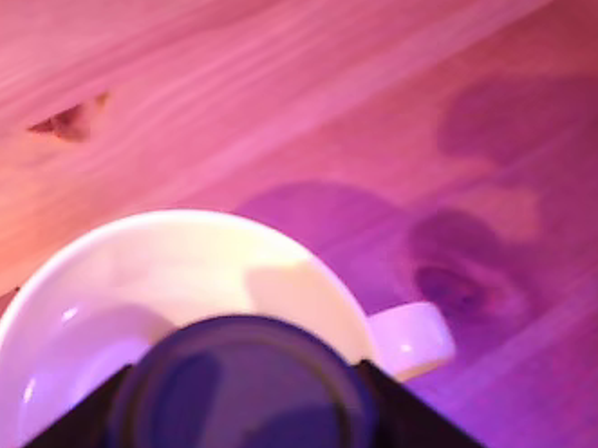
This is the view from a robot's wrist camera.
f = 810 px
Q: Depth estimate for the spot at pixel 479,116, please. Give it in cm. Number only.
A: 29.9
Q: How far are the spot at pixel 434,271 and the spot at pixel 441,429 from each other (cm)? Number only.
A: 17.0
Q: farther from camera: the spot at pixel 56,365 or the spot at pixel 434,271?
A: spot at pixel 434,271
Q: Work out how far the spot at pixel 416,42 is from the camera's viewpoint. Give it in cm. Number only.
A: 30.5
Q: What is the true 3D distance from the spot at pixel 457,176 to the spot at pixel 315,138 (cm)? Number only.
A: 5.1
Q: What is the Euclidean distance between the spot at pixel 56,365 and the spot at pixel 479,116 (cm)? Number only.
A: 17.7
Q: Need depth of the spot at pixel 315,138 from the camera. Give it in cm. Number only.
A: 28.1
